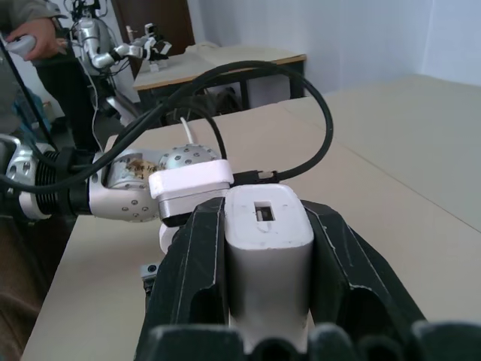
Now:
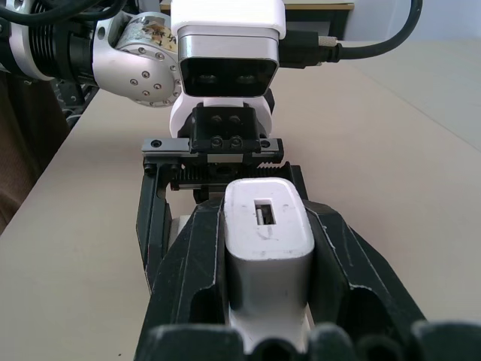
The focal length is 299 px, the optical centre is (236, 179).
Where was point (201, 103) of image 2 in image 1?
hidden
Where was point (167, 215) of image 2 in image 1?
hidden
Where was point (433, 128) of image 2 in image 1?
[389, 184]
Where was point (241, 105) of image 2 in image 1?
hidden
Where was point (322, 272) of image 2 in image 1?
on the gripper
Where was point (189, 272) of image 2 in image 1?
on the gripper
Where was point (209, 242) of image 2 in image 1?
on the gripper
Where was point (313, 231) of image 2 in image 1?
on the gripper
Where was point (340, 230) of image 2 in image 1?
on the gripper
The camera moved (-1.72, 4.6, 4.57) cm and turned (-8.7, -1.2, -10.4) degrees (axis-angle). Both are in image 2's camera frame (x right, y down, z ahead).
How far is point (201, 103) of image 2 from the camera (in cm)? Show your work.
In image 1: hidden, so can't triangulate
Depth ≈ 17.4 cm
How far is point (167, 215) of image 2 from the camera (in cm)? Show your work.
In image 1: hidden, so can't triangulate
Depth ≈ 15.0 cm
